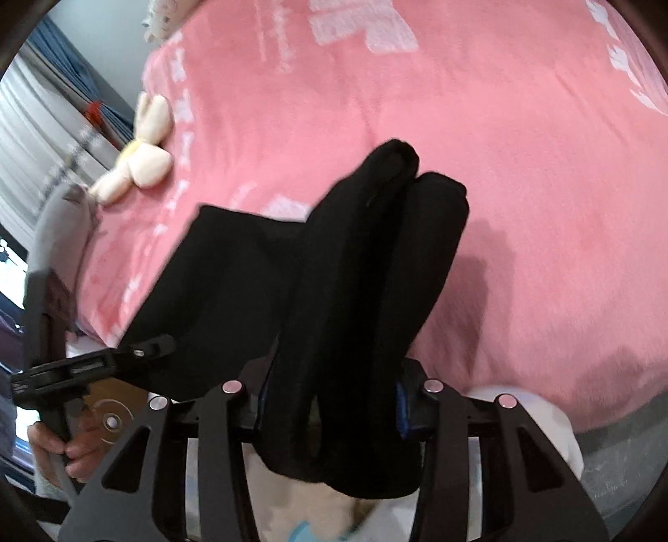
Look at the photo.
Please report the distance between the lens and the pink blanket at pixel column 501, row 146. I need it in mm. Number only. 204
Say which is more distant from the camera: the spot at column 456, row 368 or the spot at column 384, row 310. spot at column 456, row 368
I'm trying to figure out if the cream plush at pixel column 138, row 163 or the spot at column 233, row 150 is closer to the camera. Which? spot at column 233, row 150
I'd like to know the distance between the spot at column 383, row 312 and the spot at column 299, row 358. I need it in mm. Number only. 34
